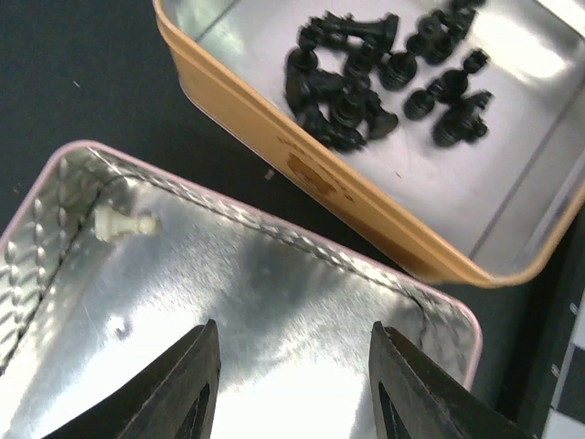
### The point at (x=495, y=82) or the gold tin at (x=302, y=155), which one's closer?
The gold tin at (x=302, y=155).

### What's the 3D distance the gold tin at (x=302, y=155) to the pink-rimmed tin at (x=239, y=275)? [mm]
65 millimetres.

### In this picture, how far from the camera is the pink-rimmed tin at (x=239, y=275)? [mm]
172 millimetres.

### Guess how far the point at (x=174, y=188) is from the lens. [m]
0.167 metres.

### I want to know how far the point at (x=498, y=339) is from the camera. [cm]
18.2 centimetres.

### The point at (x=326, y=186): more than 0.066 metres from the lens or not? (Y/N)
Y.

